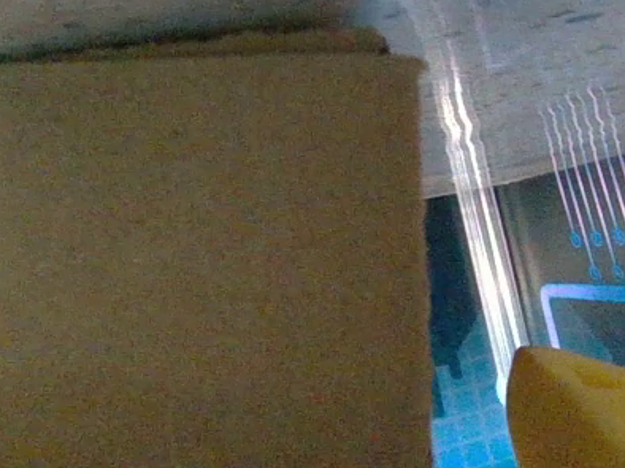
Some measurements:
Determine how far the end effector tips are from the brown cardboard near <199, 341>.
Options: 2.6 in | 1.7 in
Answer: 1.7 in
